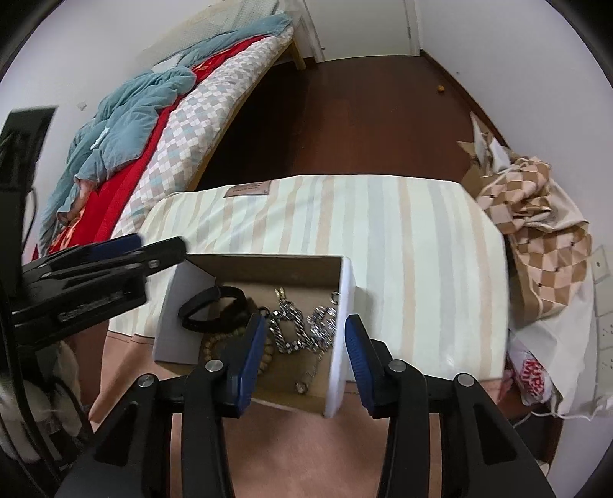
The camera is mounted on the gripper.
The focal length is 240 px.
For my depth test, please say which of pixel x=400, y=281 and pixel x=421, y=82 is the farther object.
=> pixel x=421, y=82
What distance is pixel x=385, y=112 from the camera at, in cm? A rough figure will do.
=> 102 cm
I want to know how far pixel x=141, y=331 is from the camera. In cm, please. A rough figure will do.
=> 27 cm
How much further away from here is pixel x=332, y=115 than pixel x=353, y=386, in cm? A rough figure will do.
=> 91 cm
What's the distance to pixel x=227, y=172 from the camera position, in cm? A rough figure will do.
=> 111 cm
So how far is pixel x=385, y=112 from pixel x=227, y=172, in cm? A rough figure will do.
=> 90 cm
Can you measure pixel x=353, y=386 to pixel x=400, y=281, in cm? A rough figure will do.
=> 11 cm
